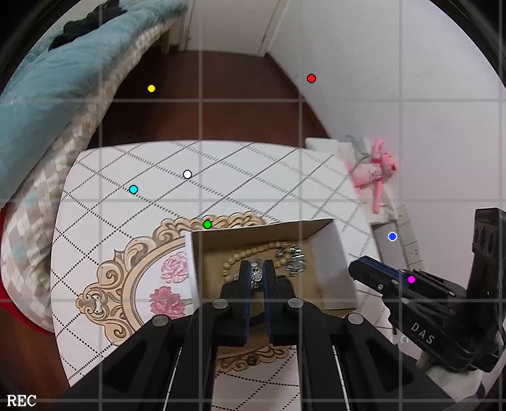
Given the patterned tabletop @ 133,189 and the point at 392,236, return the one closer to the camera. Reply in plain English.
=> The patterned tabletop @ 133,189 is in front.
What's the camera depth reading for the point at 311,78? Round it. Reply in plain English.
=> 107 cm or so.
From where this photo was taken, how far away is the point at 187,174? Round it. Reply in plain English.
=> Around 27 cm.
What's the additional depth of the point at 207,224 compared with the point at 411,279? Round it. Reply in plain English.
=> About 12 cm further away.
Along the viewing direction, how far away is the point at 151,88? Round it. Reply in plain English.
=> Depth: 95 cm.
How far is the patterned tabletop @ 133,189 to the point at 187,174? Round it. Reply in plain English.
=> Just about 9 cm.
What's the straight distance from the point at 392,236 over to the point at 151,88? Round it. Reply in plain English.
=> My estimate is 162 cm.
